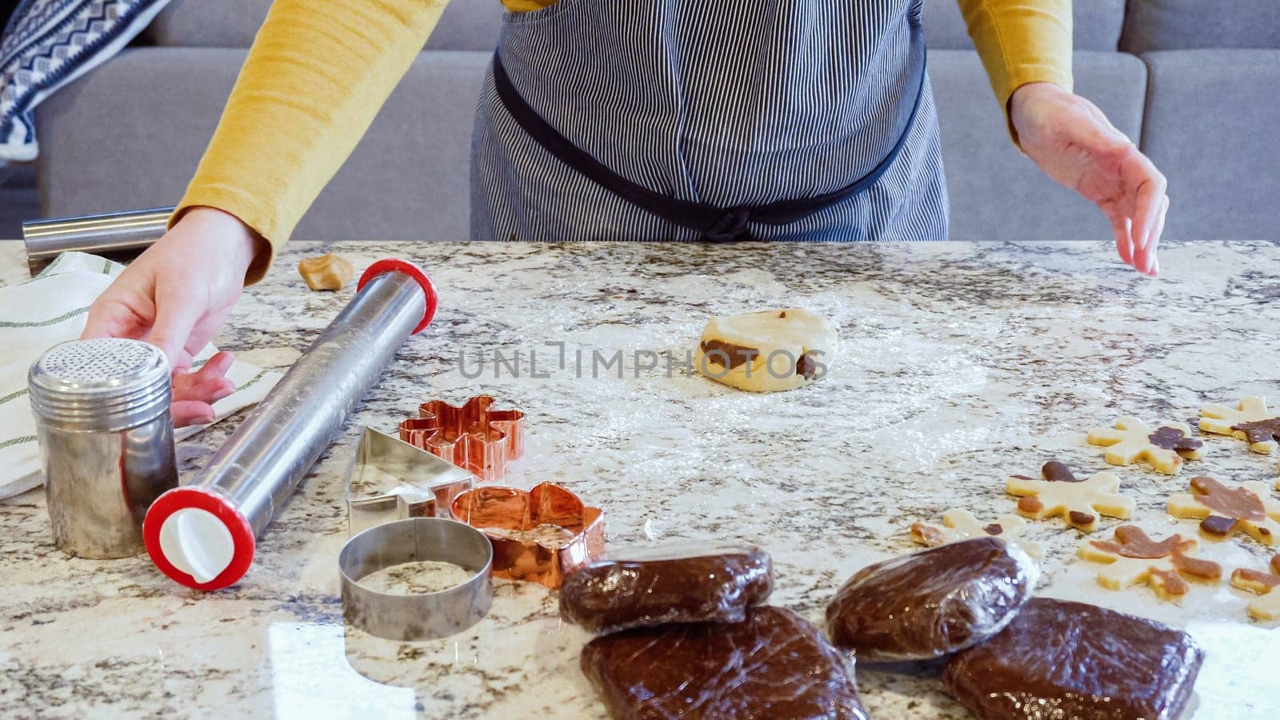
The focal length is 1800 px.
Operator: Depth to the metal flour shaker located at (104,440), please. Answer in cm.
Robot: 105.0 centimeters, roughly.
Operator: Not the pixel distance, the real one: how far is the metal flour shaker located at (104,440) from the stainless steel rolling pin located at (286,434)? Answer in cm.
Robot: approx 12.2 centimeters
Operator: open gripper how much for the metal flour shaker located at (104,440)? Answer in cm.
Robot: 7.7 centimeters or so.
